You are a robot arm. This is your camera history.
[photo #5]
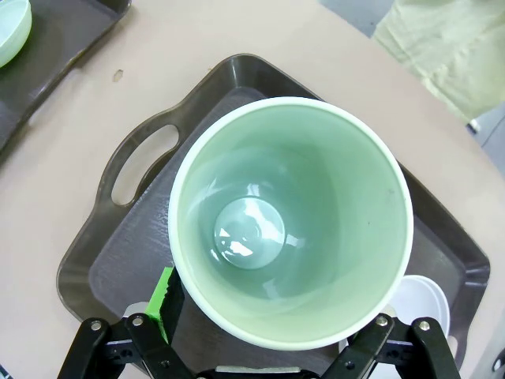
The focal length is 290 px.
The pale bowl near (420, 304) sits 22.8 cm from the camera.
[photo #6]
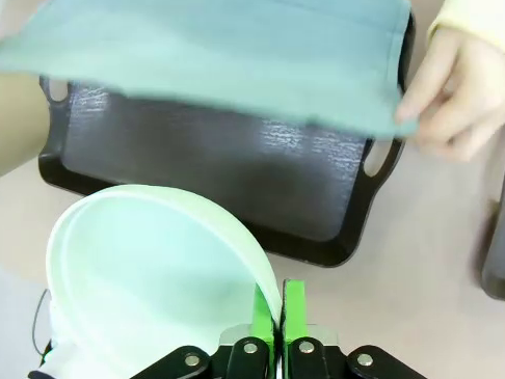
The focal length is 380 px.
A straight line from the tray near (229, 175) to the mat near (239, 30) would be 15.5 cm long.
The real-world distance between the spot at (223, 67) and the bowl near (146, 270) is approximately 25.7 cm.
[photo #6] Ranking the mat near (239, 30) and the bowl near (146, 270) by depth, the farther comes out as the mat.
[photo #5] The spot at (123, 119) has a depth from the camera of 25.4 cm.
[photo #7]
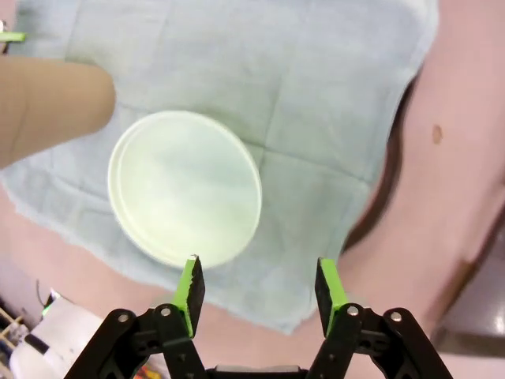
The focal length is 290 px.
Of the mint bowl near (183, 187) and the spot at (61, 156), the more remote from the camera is the spot at (61, 156).
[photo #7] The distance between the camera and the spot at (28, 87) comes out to 12.3 cm.
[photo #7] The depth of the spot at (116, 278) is 30.4 cm.
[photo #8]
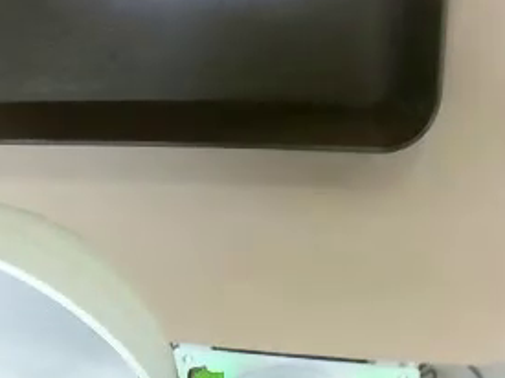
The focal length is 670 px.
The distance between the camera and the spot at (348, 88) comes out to 36.7 cm.
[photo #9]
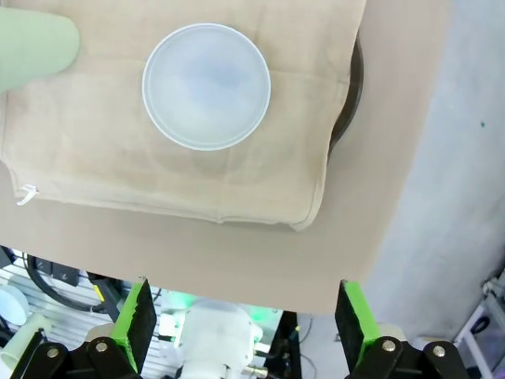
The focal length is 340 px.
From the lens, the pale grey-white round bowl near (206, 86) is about 32.2 cm away.
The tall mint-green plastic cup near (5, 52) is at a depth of 19.1 cm.
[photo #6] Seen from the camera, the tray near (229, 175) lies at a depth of 40.2 cm.
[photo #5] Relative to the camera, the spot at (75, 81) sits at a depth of 25.3 cm.
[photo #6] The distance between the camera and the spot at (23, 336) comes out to 163.9 cm.
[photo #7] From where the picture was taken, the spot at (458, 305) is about 23.6 cm away.
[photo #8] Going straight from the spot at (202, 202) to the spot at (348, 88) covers 11.5 cm.
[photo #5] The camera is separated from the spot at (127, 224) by 23.5 cm.
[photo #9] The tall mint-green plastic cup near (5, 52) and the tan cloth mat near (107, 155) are 18.1 cm apart.
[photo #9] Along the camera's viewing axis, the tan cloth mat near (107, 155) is 35.8 cm out.
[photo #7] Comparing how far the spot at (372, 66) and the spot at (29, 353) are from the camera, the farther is the spot at (29, 353).
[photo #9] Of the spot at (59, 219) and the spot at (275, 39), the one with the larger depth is the spot at (59, 219).
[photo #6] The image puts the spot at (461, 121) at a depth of 22.5 cm.
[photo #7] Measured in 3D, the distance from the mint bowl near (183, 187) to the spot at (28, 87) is 12.9 cm.
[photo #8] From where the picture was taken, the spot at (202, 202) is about 41.2 cm away.
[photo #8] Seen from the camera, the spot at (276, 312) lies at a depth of 44.0 cm.
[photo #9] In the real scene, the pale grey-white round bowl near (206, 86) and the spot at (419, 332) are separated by 194.5 cm, point to point.
